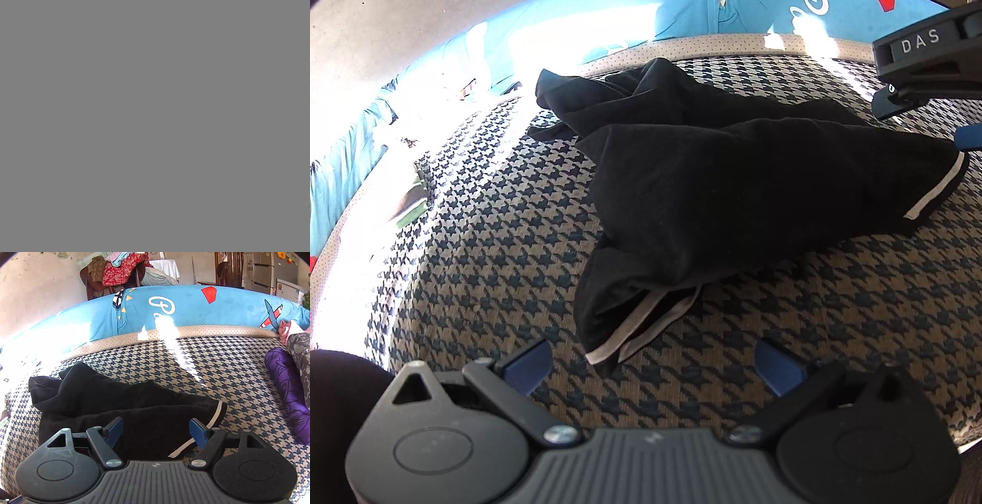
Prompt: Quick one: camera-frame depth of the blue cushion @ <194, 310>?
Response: 41.0 cm

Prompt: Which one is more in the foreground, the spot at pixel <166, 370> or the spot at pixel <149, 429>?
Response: the spot at pixel <149, 429>

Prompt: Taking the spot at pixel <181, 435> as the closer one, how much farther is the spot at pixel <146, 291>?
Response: 18.4 cm

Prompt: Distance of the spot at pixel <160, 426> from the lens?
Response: 20.9 cm

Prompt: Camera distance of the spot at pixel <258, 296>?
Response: 36.9 cm

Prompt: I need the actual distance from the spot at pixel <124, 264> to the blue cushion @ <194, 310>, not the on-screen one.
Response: 96.4 cm

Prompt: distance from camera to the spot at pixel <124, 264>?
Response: 85.0 cm

